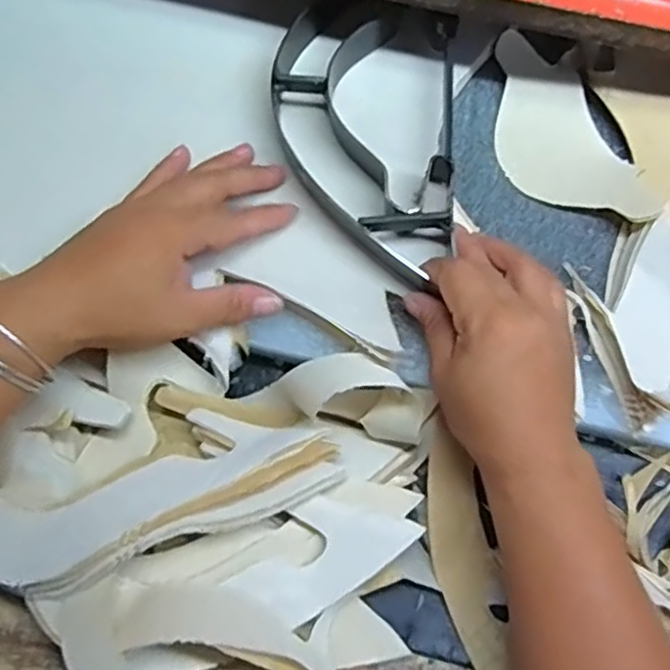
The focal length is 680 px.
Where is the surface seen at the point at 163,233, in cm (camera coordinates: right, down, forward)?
(-9.2, -5.7, 38.5)

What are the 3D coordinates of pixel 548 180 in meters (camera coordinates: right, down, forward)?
(0.143, -0.103, 0.436)

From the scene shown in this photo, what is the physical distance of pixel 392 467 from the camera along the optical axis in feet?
1.38

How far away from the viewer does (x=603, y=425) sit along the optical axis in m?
0.40

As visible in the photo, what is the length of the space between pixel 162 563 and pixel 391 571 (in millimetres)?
121

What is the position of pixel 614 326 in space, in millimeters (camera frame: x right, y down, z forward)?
(171, -5, 400)

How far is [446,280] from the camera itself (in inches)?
14.44

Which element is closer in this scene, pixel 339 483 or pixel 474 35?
pixel 339 483

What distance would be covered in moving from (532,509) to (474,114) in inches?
10.49

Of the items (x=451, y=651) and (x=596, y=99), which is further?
(x=596, y=99)

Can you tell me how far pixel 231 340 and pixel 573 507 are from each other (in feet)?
0.70

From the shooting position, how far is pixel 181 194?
39.8 centimetres

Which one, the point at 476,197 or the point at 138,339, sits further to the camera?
the point at 476,197

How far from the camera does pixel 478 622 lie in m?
0.40

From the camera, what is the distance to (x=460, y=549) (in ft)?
1.36

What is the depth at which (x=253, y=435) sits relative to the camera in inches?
16.22

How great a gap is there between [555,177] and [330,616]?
0.30 meters

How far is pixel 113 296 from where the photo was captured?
0.38 m

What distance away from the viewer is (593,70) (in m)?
0.43

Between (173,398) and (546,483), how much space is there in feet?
0.74

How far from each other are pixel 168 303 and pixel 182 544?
12.8 cm
